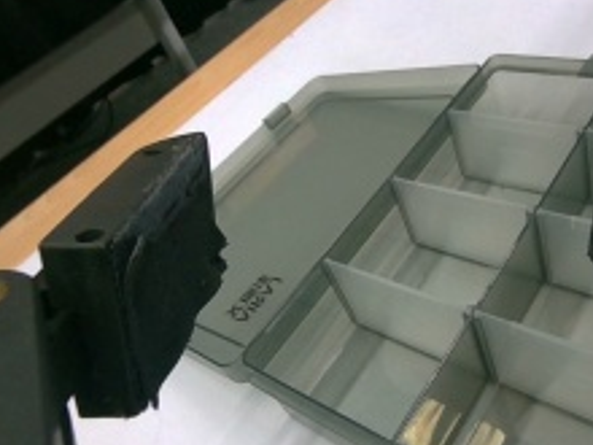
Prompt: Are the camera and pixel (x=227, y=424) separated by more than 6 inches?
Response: Yes.

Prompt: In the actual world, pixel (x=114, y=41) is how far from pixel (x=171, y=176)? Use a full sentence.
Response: Pixel (x=114, y=41) and pixel (x=171, y=176) sit about 74.9 inches from each other.

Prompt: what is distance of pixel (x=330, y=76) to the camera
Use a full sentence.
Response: Seen from the camera, pixel (x=330, y=76) lies at a depth of 15.3 inches.

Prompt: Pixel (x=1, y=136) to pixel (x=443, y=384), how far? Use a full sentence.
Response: The segment joining pixel (x=1, y=136) and pixel (x=443, y=384) has a length of 68.1 inches.

